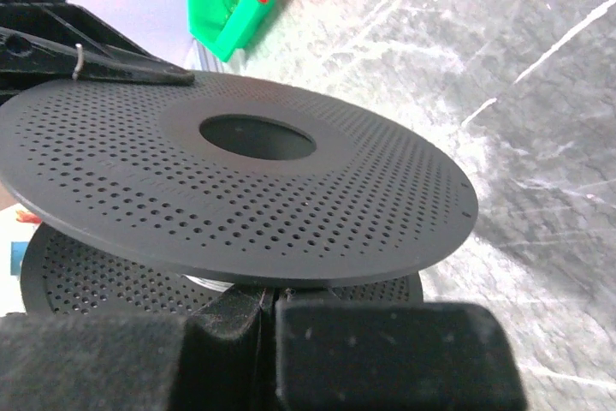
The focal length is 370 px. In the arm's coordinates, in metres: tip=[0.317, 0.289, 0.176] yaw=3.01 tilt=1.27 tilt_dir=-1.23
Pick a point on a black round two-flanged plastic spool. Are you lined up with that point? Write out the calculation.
Black round two-flanged plastic spool: pixel (234, 180)
Spot straight below the gripper: (498, 252)
Offset right in the picture ≈ 0.015 m (measured in the arm's xy plane; from this camera angle, the point appears left of the landing spot)
Offset up in the picture ≈ 0.022 m
Picture right, in the arm's axes = (cos(yaw), sin(yaw)) = (cos(3.01), sin(3.01)) = (-0.991, 0.131)
Picture up, in the arm's axes = (-sin(yaw), cos(yaw)) = (-0.131, -0.991)
Move = offset right * picture right + offset up * picture up = 0.015 * (-0.991, 0.131) + 0.022 * (-0.131, -0.991) = (-0.018, -0.020) m
Goal = tip + move = (0.317, 0.289) + (-0.018, -0.020) = (0.299, 0.269) m
Distance to move = sqrt((-0.018)^2 + (-0.020)^2) = 0.027 m
Lined up (within 0.02 m)? 0.027 >= 0.02, so no
